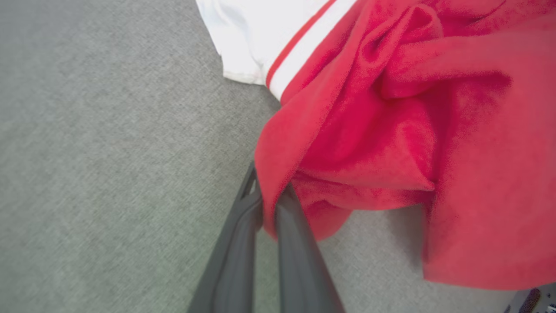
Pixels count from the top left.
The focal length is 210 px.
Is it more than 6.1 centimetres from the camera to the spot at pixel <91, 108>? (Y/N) Y
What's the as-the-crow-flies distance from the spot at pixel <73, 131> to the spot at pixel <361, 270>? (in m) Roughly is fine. 0.19 metres
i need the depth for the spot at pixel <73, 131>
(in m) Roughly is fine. 0.13 metres
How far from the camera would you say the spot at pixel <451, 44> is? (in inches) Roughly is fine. 3 inches
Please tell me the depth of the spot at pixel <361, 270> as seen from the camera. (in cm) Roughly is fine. 12 centimetres
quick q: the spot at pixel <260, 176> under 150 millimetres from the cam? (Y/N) Y
